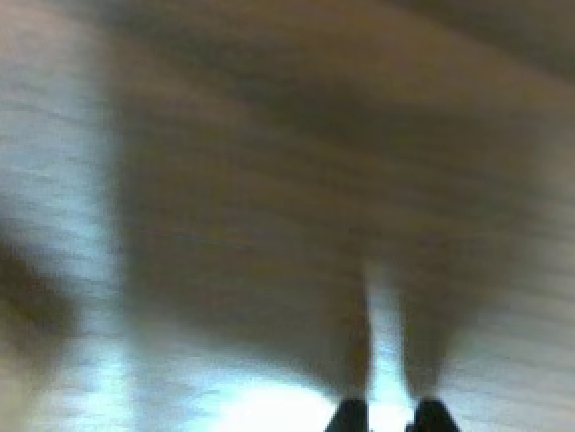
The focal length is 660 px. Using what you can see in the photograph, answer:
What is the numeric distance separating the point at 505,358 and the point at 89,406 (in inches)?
2.45

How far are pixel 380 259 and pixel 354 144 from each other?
1.7cm

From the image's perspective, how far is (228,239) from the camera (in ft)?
0.304

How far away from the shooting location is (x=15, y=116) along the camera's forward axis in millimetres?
88

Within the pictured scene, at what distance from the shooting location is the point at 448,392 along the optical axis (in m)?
0.099

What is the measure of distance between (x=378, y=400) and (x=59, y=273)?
4.9cm

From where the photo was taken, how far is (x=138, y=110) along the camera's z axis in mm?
88

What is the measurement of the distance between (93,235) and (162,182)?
0.039ft

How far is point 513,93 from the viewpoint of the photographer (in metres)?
0.085

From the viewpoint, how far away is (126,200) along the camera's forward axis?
91mm

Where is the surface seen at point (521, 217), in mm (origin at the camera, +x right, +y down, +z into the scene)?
(33, 0, 90)

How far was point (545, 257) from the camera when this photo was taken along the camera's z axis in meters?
0.092

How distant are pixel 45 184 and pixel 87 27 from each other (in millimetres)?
21

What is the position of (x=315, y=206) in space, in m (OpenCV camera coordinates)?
(0.004, -0.001, 0.091)

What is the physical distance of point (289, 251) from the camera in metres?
0.093

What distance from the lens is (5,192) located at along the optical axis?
92 mm

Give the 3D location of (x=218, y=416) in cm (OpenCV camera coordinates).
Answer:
(-1.0, 3.0, 10.1)

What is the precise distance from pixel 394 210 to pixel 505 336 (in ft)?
0.088
